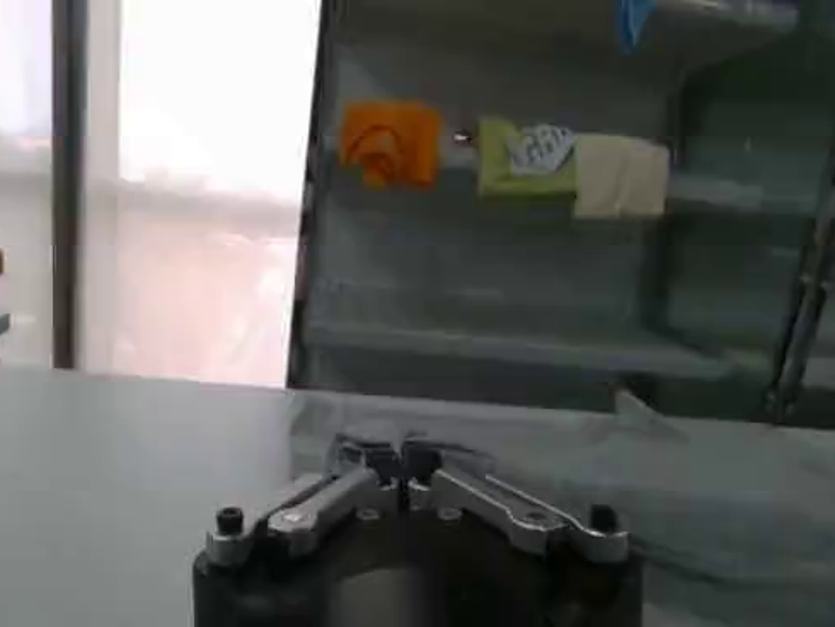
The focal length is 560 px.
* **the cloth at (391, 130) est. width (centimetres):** 17.6
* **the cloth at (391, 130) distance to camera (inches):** 40.1
